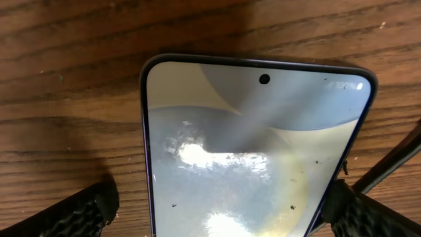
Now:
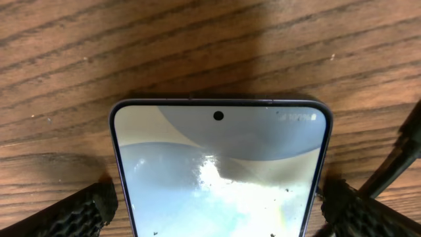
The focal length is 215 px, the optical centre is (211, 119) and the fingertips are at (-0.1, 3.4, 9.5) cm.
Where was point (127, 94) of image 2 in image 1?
[157, 52]
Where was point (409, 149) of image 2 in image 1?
out of view
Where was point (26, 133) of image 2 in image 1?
[32, 92]
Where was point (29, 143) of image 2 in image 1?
[35, 105]
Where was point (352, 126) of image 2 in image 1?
[384, 101]
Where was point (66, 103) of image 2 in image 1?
[84, 58]
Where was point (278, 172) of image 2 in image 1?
[312, 143]
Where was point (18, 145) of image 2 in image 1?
[21, 106]
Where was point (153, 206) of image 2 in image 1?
[175, 177]
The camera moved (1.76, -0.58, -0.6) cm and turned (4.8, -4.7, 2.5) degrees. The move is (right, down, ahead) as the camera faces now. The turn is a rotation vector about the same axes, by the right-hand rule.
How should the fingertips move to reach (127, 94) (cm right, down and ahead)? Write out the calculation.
Same point in image 1: (157, 52)
Lens distortion: small
Corrected for the turn = (157, 52) rotated by (-4.8, 4.7, -2.5) degrees = (174, 74)
Parallax in x = 174 − 127 = 47 px
Pixels from centre = 174 − 211 = -37 px
Depth = (focal length × move right − pixels from centre × move ahead) ÷ parallax = (215 × 1.76 − (-37) × (-0.6)) ÷ 47 = (378.4 − 22.2) ÷ 47 = 356.2 ÷ 47 = 7.6 cm
Right of the camera = (x − centre x) × depth ÷ focal length = (127 − 211) × 7.6 ÷ 215 = -3.0 cm
Down from the camera = (y − centre y) × depth ÷ focal length = (94 − 119) × 7.6 ÷ 215 = -0.9 cm
Offset = (right, down, depth) − fingertips = (-3.0, -0.9, 7.6) − (-0.1, 3.4, 9.5) = (-2.9, -4.3, -1.9) cm
Between the fingers? no
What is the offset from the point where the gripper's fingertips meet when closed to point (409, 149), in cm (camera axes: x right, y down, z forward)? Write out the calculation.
Same point in image 1: out of view, so can't triangulate
Depth by eye ≈ 8.2 cm
Right of the camera = (x − centre x) × depth ÷ focal length = (409 − 211) × 8.2 ÷ 215 = 7.6 cm
Down from the camera = (y − centre y) × depth ÷ focal length = (149 − 119) × 8.2 ÷ 215 = 1.1 cm
Offset = (right, down, depth) − fingertips = (7.6, 1.1, 8.2) − (-0.1, 3.4, 9.5) = (7.7, -2.3, -1.3) cm
Between the fingers? no
